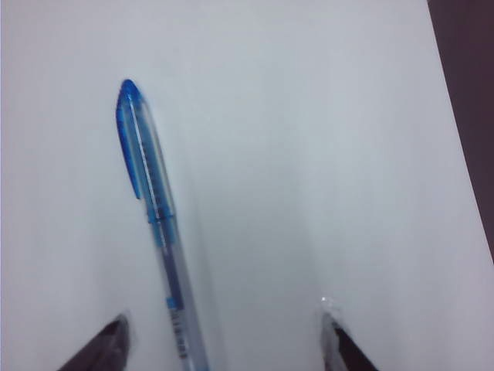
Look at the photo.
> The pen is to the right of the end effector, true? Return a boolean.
false
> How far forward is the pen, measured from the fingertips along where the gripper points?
~10cm
